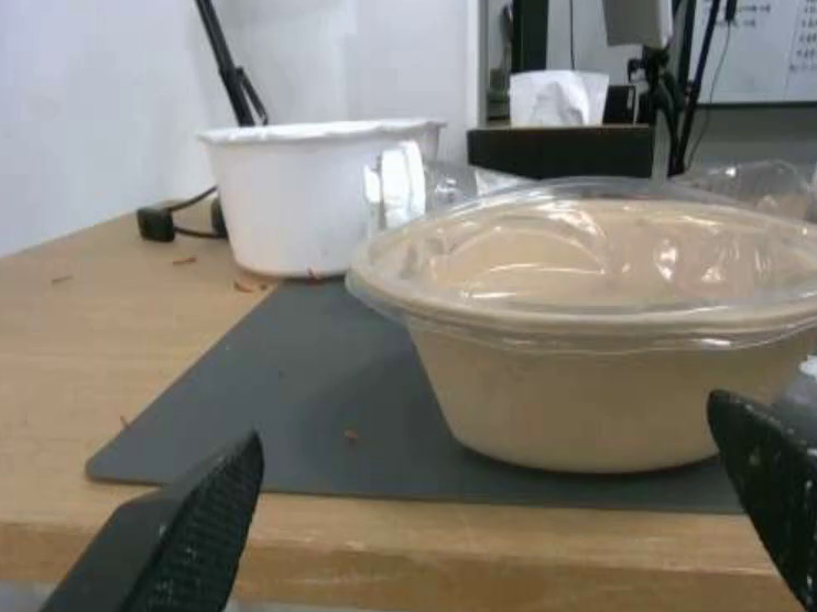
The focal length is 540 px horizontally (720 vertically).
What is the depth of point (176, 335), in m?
0.370
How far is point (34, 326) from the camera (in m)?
0.395
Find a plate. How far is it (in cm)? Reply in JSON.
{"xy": [613, 342], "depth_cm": 15.9}
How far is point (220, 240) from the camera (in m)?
0.593
